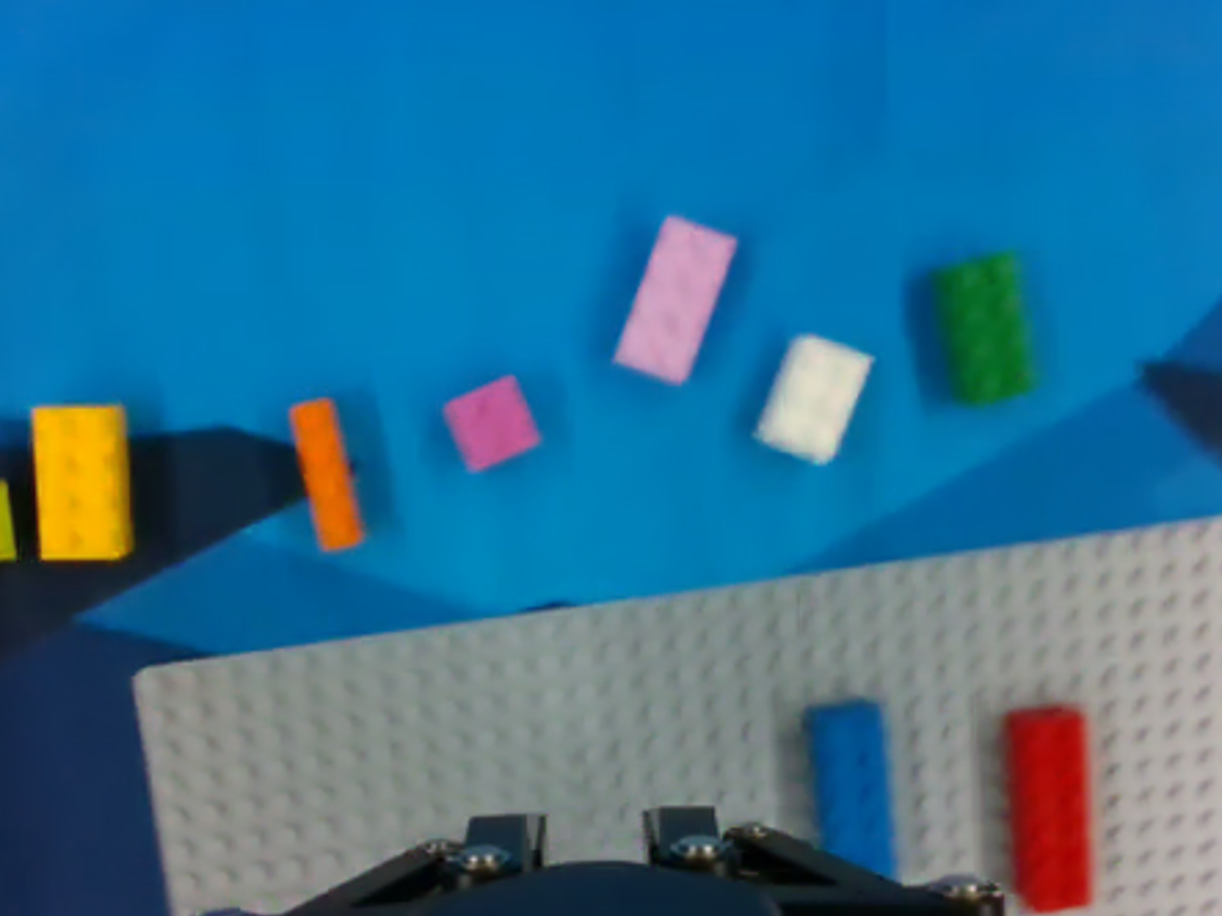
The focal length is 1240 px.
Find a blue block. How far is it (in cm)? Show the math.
Pixel: (848, 724)
Edge pixels: (817, 793), (888, 787)
Apparent size = sqrt((888 - 817)**2 + (793 - 787)**2) = 71 px
Physical size ~ 1.7 cm
Depth = focal length * physical size / apparent size = 1240 * 1.7 / 71 = 29.7 cm
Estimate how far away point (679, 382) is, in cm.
27.4
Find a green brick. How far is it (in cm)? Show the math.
Pixel: (975, 288)
Edge pixels: (973, 264), (997, 400)
Apparent size = sqrt((997 - 973)**2 + (400 - 264)**2) = 138 px
Physical size ~ 3.1 cm
Depth = focal length * physical size / apparent size = 1240 * 3.1 / 138 = 27.9 cm
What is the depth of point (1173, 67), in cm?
28.4
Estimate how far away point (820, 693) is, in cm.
29.7
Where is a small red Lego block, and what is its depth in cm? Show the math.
Pixel: (1044, 732)
Edge pixels: (1044, 707), (1056, 908)
Apparent size = sqrt((1056 - 1044)**2 + (908 - 707)**2) = 201 px
Physical size ~ 4.9 cm
Depth = focal length * physical size / apparent size = 1240 * 4.9 / 201 = 30.2 cm
